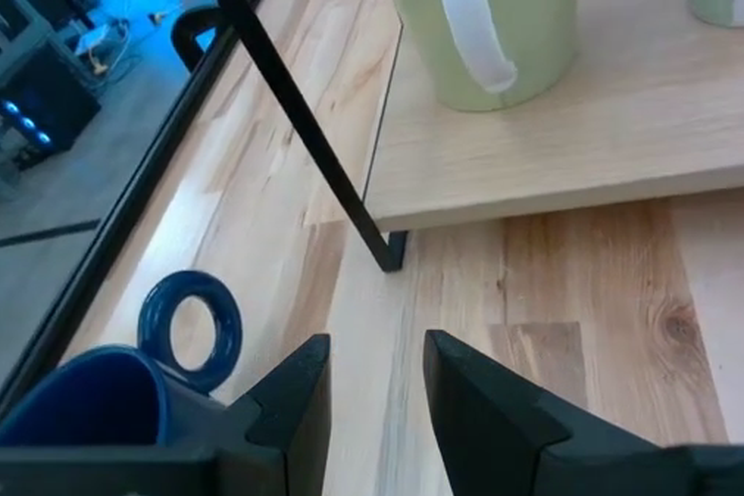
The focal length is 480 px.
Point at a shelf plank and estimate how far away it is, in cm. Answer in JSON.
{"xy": [665, 119], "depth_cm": 20.6}
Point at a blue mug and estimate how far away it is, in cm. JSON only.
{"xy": [122, 398], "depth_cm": 21.8}
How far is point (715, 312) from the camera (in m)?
0.195
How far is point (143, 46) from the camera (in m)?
3.813
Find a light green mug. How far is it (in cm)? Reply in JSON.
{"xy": [494, 44], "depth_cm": 18.7}
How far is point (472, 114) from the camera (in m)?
0.261
